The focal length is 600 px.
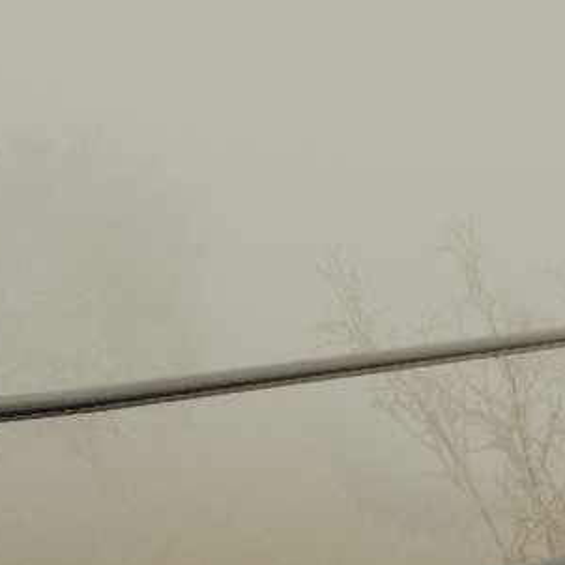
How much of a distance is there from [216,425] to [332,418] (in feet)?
25.6

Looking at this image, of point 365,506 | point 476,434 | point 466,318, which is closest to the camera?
point 365,506

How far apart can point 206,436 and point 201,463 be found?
4.95m

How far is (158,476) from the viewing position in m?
30.3

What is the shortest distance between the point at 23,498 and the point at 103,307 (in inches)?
433

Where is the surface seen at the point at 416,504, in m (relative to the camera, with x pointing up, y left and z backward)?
(-9.89, -5.82, -25.95)

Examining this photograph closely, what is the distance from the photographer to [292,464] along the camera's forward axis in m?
30.2

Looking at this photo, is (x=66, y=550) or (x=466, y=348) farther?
(x=66, y=550)

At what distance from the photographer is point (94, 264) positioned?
3021cm

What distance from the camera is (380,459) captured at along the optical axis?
31.7 m

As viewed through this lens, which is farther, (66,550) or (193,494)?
(193,494)

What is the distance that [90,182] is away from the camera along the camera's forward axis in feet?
92.3

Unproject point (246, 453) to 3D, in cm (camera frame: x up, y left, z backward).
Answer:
(-964, 206, -3216)

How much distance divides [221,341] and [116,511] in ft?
83.3

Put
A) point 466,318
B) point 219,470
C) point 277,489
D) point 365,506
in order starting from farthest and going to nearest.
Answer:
point 466,318 > point 219,470 > point 277,489 > point 365,506

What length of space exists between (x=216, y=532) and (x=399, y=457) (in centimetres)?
1257

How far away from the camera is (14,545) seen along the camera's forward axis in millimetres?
22601

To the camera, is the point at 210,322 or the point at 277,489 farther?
the point at 210,322

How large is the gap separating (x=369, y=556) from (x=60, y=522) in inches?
551

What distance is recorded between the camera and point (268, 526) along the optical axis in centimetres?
2320
